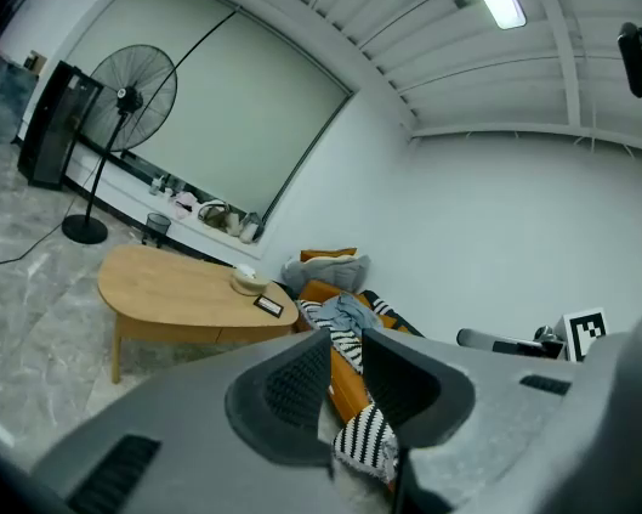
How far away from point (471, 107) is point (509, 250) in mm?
1578

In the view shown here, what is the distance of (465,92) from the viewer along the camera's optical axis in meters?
1.084

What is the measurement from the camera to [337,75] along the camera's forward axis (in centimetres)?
158.9

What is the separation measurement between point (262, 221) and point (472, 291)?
2.179m

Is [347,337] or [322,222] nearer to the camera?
[347,337]

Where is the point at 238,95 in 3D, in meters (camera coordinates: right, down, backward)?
(-0.897, -1.617, -1.420)

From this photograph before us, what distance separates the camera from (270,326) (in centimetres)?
84.9

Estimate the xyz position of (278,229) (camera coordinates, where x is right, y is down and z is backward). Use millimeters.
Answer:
(-465, -300, -1978)

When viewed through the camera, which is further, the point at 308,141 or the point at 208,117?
the point at 308,141

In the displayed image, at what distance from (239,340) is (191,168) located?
5.825ft

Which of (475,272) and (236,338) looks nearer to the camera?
(236,338)

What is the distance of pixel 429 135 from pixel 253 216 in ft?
8.166

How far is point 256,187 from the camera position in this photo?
193.8 centimetres

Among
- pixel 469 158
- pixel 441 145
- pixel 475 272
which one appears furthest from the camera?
pixel 441 145

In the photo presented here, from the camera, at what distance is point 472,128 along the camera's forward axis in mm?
1293

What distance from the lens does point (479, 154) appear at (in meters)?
1.296

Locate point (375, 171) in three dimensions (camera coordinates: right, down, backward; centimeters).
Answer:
(68.7, -109.0, -213.1)

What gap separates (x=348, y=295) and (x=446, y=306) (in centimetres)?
82.9

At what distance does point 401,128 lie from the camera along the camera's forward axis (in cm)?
199.5

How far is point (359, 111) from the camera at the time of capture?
173.4 centimetres

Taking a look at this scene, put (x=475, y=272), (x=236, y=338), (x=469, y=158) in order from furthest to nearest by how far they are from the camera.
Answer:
1. (x=469, y=158)
2. (x=475, y=272)
3. (x=236, y=338)

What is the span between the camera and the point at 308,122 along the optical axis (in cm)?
180.1

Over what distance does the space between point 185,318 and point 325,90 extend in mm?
2485
